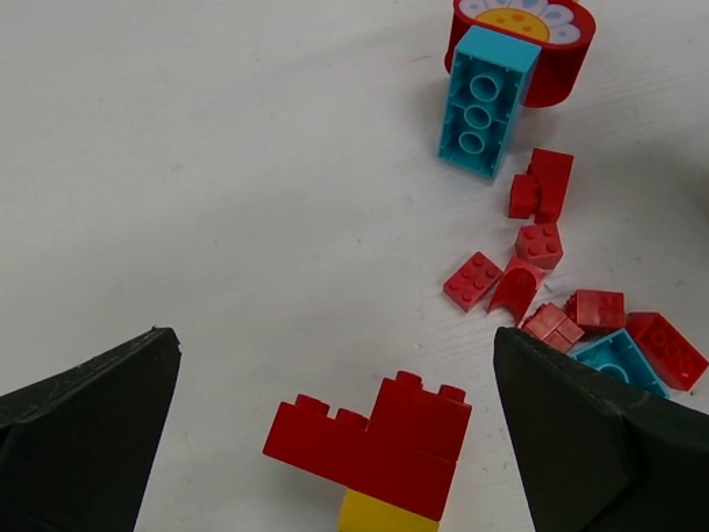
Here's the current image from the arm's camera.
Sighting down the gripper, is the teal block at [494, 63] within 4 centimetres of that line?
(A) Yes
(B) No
(B)
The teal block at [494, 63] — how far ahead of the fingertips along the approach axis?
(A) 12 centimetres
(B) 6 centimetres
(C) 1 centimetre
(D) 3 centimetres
(A)
